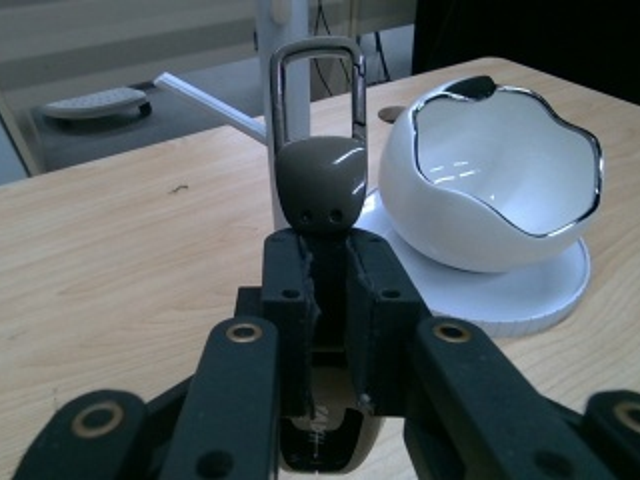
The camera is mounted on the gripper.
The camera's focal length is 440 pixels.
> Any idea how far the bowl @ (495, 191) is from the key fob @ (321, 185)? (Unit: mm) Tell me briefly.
Approximately 268 millimetres.
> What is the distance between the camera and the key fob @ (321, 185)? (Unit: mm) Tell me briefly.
I'd say 111 millimetres.
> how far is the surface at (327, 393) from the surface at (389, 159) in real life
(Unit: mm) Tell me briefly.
Just about 202 millimetres.
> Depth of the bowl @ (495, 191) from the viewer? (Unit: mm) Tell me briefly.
Maybe 343 millimetres.
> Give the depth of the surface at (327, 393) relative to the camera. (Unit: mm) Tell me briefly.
Estimated at 105 millimetres.
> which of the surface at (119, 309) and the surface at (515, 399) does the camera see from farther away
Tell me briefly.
The surface at (119, 309) is the farther one.
